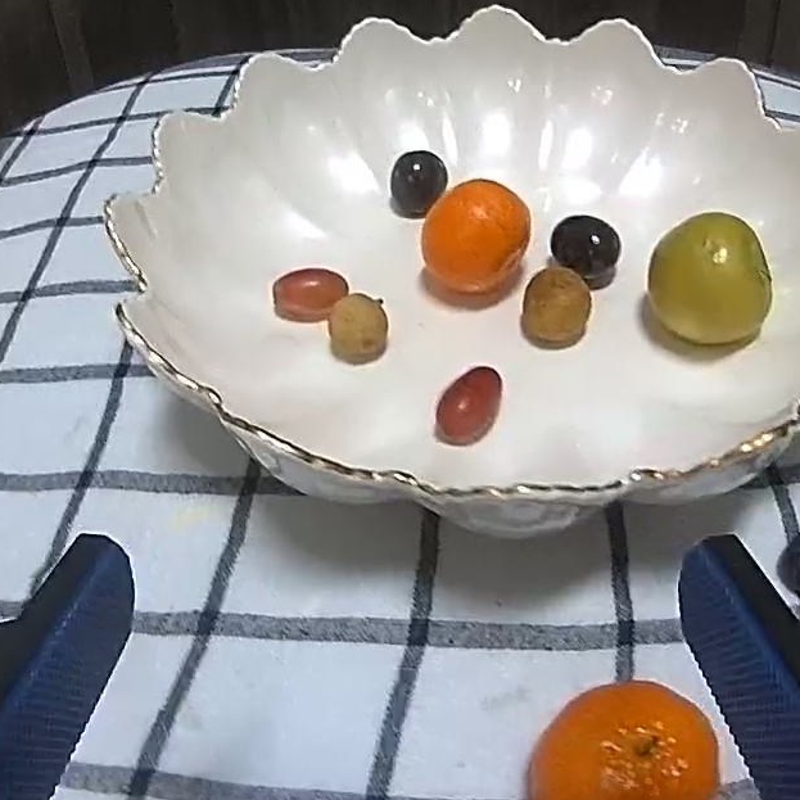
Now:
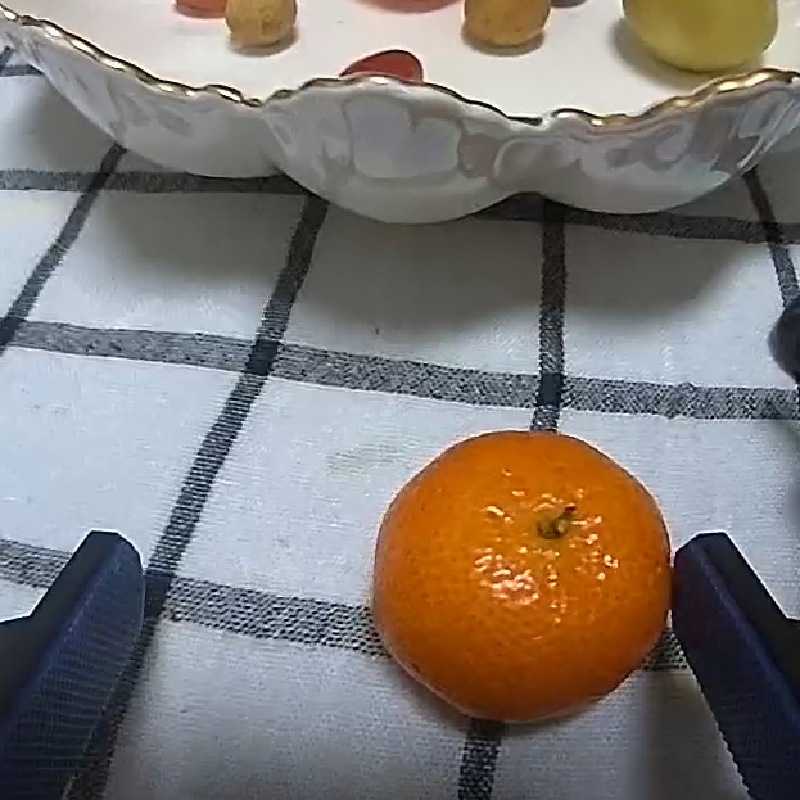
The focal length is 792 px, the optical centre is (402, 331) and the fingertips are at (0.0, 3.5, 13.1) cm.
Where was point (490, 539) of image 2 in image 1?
[608, 761]
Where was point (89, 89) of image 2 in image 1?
[256, 448]
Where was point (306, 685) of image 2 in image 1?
out of view
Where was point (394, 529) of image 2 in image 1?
[542, 759]
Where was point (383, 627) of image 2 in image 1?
out of view
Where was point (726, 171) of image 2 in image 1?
[748, 474]
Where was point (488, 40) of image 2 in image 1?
[545, 339]
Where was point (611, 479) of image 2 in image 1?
[680, 709]
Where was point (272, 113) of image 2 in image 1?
[416, 490]
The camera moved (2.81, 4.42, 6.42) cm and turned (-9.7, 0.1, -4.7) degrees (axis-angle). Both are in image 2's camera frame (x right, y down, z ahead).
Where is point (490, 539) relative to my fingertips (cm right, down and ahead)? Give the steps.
Same point in image 1: (608, 761)
Lens distortion: too large to triangulate
Depth ≈ 10.5 cm
Right of the camera = (x - centre x) * depth / focal length = (490 - 402) * 10.5 / 792 = 1.2 cm
Down from the camera = (y - centre y) * depth / focal length = (539 - 331) * 10.5 / 792 = 2.8 cm
From the fingertips = (right, down, depth) - fingertips = (1.2, 2.8, 10.5) - (0.0, 3.5, 13.1) = (1.2, -0.7, -2.6) cm
If I closed now, would that point be between the fingertips? maybe
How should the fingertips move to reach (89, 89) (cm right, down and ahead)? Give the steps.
Same point in image 1: (256, 448)
Lens distortion: too large to triangulate
Depth ≈ 13.5 cm
Right of the camera ≈ -5.9 cm
Down from the camera ≈ -4.5 cm
From the fingertips = (right, down, depth) - fingertips = (-5.9, -4.5, 13.5) - (0.0, 3.5, 13.1) = (-5.9, -8.0, 0.4) cm
If I closed now, would that point be between the fingertips? no
